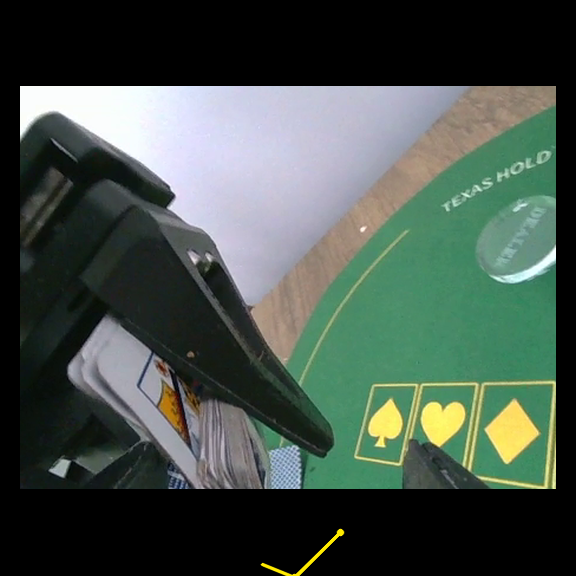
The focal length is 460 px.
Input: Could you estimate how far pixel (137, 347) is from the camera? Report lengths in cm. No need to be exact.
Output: 10 cm
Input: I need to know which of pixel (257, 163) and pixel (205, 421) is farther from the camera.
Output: pixel (257, 163)
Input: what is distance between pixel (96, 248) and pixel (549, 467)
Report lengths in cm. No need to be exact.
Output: 23 cm
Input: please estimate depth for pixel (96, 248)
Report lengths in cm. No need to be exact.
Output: 10 cm
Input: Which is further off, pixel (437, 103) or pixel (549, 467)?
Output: pixel (437, 103)
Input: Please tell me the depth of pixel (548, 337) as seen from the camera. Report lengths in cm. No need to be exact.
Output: 26 cm
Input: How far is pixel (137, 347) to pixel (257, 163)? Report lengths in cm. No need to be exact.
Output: 49 cm
